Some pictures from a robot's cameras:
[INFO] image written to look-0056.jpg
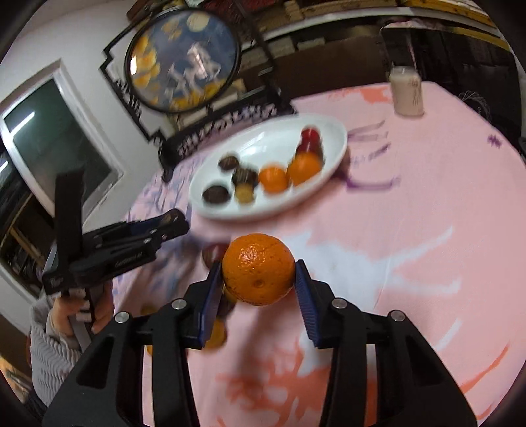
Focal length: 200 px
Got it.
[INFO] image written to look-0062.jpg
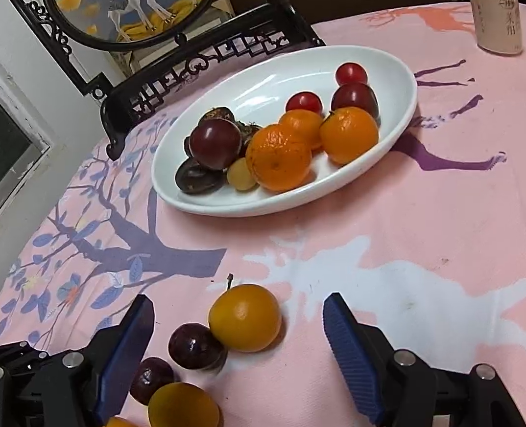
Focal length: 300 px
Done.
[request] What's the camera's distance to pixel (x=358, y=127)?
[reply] 181 mm or so.
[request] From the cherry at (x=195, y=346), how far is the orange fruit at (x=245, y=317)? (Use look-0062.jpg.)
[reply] Estimated: 36 mm.
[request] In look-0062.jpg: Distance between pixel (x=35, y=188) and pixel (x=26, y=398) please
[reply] approx 1354 mm
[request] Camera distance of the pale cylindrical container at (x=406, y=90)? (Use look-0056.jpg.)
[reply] The camera is 227 mm from the pale cylindrical container at (x=406, y=90).
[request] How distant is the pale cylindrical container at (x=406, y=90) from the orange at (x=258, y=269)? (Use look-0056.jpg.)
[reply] 368 mm or so.
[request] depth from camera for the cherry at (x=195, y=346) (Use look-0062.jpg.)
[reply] 145 mm, roughly.
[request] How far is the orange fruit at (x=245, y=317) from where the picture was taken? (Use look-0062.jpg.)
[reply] Roughly 135 mm.
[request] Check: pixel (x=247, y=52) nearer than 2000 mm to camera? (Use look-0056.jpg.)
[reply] yes
